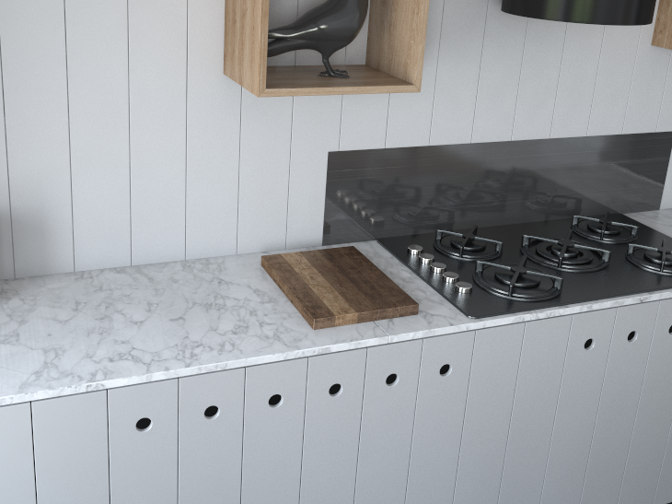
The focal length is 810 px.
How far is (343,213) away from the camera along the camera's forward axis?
2.48 meters

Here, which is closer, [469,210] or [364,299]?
[364,299]

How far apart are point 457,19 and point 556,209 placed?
80 cm

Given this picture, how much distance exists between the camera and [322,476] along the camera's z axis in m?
2.07

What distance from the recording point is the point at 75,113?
6.70 feet

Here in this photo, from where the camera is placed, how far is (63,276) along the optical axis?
2173 mm

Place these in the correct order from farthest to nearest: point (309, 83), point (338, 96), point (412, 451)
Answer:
point (338, 96), point (412, 451), point (309, 83)

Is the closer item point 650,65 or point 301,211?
point 301,211

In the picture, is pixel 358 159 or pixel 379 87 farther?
pixel 358 159

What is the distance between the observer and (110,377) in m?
1.74

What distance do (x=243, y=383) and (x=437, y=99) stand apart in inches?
43.0

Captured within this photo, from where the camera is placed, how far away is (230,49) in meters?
2.07

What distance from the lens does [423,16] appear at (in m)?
2.01

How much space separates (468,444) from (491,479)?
0.54 ft

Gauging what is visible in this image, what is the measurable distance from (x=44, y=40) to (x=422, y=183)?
1.20m

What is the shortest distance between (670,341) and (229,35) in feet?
5.04

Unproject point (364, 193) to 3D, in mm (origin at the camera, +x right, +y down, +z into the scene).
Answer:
(88, -178, 2480)

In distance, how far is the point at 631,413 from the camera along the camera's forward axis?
2472 millimetres

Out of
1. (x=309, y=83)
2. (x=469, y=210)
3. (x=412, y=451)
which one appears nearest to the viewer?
(x=309, y=83)

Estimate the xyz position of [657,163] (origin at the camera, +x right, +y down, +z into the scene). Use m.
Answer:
(1.15, -0.32, 2.93)

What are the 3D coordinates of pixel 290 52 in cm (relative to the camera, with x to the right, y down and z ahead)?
(-13, -55, 221)

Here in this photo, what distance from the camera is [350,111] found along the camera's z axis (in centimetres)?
236

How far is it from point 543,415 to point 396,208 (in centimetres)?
74
